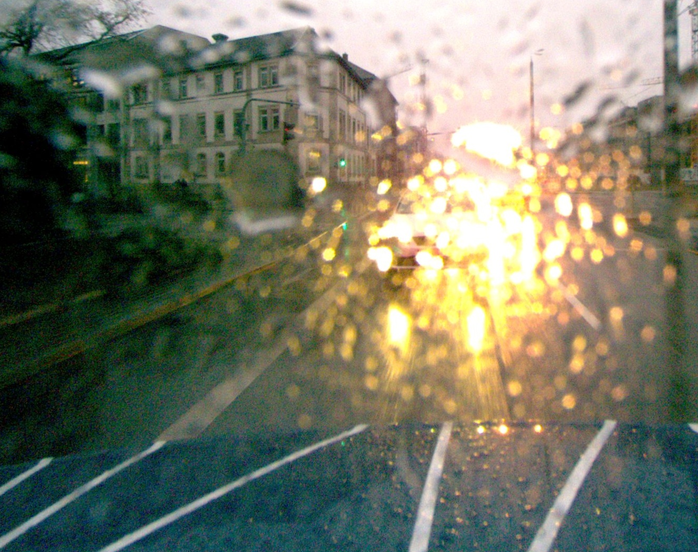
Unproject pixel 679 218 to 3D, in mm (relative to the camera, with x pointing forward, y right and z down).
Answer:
(10317, 8014, -1248)

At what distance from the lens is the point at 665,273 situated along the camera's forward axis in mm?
7230

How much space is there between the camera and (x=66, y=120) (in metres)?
7.33

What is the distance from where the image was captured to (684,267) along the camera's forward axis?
7.56 metres

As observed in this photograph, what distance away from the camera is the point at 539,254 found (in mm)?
9675

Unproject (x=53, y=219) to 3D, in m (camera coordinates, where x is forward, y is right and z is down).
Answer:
(7.87, -4.09, -0.89)

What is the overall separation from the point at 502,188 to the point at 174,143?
39716 mm

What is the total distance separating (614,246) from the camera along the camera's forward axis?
32.5 ft

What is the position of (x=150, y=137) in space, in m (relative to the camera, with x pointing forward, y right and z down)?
(52.68, -19.75, -14.37)

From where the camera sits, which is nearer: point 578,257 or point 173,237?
point 578,257

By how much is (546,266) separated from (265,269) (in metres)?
5.36

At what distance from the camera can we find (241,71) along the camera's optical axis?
4382cm

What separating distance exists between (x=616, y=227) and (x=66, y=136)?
12.9 meters

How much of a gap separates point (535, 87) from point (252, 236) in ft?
107

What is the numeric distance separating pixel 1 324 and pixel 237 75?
43121 mm

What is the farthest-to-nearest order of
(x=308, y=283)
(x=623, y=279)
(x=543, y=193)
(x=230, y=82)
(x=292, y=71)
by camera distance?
(x=230, y=82)
(x=292, y=71)
(x=543, y=193)
(x=308, y=283)
(x=623, y=279)

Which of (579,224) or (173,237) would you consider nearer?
(173,237)

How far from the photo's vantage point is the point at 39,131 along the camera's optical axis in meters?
7.11

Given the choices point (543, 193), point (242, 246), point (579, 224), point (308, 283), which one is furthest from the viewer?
point (543, 193)

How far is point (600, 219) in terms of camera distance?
1515 centimetres

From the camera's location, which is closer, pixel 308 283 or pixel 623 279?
pixel 623 279

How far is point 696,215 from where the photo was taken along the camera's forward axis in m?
13.4

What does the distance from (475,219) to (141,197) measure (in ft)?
68.7
